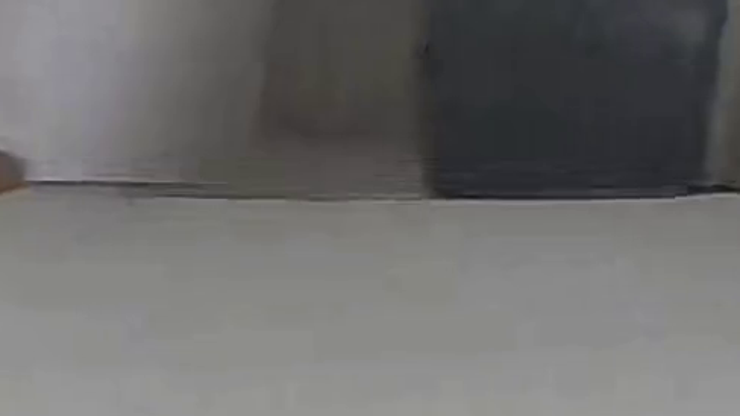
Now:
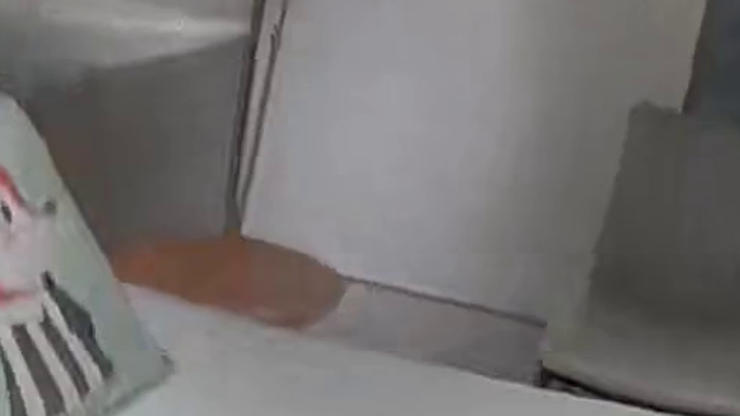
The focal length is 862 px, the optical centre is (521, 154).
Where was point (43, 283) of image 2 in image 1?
out of view
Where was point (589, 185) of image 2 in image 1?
[261, 47]
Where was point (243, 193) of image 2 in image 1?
out of view
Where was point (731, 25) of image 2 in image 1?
out of view
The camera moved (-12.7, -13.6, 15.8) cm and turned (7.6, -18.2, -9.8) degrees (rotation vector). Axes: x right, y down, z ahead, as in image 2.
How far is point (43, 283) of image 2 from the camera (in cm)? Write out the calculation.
Match in image 1: out of view, so can't triangulate
Depth ≈ 82.0 cm
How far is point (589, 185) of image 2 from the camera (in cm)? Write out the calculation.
Match in image 1: (261, 47)
Lens distortion: too large to triangulate
Depth ≈ 268.3 cm
